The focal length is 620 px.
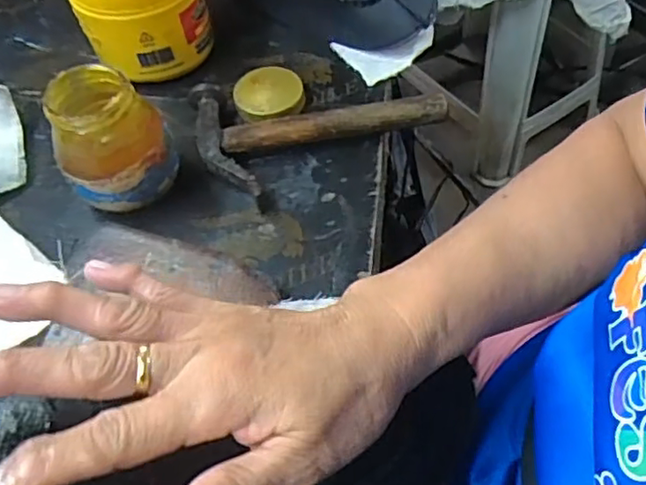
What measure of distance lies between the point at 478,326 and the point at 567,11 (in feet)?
3.870

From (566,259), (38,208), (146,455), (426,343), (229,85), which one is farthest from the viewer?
(229,85)

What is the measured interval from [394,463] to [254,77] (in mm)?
322

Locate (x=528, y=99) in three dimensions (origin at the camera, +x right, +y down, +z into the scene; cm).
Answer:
(40.6, -28.2, 116.6)

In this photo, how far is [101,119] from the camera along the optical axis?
377 mm

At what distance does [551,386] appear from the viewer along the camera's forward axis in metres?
0.291

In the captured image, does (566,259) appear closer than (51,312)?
No

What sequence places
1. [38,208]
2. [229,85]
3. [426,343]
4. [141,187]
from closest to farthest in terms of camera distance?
[426,343] < [141,187] < [38,208] < [229,85]

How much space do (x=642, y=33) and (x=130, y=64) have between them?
1402 mm

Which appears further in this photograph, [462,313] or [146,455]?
[462,313]

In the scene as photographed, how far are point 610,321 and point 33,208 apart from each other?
38.8cm

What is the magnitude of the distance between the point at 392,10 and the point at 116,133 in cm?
23.1

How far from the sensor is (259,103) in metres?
0.477

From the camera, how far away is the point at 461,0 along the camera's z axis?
3.242 feet

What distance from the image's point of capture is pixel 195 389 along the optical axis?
0.779 feet

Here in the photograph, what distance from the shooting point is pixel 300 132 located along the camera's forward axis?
45.0 centimetres

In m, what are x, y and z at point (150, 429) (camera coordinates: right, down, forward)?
(-0.060, 0.066, 0.231)

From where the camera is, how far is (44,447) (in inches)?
8.95

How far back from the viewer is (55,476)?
223mm

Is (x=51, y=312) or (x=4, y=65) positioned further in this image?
(x=4, y=65)

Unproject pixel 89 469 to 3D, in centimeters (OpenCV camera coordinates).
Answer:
(-7.8, 7.7, 22.6)

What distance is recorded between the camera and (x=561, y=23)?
4.165 ft

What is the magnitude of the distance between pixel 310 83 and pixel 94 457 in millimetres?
353
